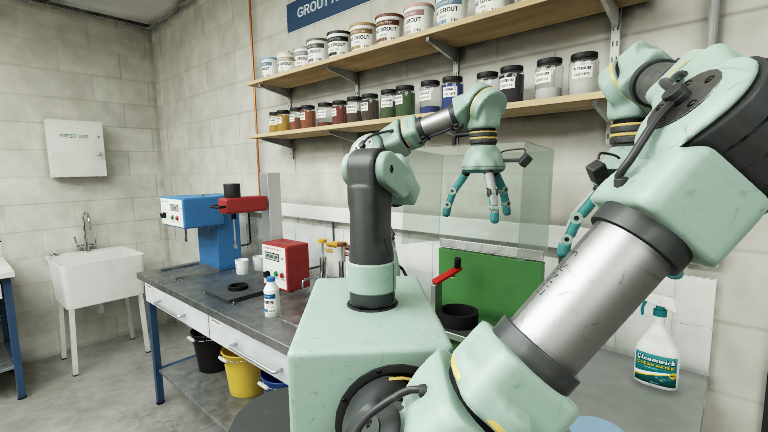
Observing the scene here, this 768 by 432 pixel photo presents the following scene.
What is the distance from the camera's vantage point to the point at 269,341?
1519 millimetres

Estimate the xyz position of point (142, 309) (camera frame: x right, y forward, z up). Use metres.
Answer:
(-2.025, 3.325, -0.784)

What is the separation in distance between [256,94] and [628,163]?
106.32 inches

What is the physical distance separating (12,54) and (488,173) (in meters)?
3.950

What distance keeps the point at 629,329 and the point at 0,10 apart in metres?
4.478

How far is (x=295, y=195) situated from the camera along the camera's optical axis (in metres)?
2.484

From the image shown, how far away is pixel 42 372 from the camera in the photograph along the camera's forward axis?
3079mm

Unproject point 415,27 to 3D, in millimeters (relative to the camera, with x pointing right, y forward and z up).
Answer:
(122, 1539, 731)

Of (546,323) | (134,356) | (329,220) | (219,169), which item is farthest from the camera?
(134,356)

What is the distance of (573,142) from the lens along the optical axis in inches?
54.27

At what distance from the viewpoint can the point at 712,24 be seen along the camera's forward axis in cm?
108.4

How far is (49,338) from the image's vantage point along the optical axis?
332.4 centimetres

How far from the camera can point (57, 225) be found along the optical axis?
10.867 feet

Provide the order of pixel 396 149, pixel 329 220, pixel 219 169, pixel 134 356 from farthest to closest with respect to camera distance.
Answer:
pixel 134 356
pixel 219 169
pixel 329 220
pixel 396 149

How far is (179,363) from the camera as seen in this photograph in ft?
8.827

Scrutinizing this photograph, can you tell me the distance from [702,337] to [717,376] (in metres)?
0.120

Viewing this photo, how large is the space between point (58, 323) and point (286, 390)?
12.367 feet

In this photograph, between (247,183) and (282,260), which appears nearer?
(282,260)

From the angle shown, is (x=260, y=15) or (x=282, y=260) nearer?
(x=282, y=260)

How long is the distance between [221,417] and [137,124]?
2.885m

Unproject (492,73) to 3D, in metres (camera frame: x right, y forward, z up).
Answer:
(0.383, 1.399, 0.503)

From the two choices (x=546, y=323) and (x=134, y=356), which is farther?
(x=134, y=356)

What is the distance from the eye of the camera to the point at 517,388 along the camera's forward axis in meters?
0.270
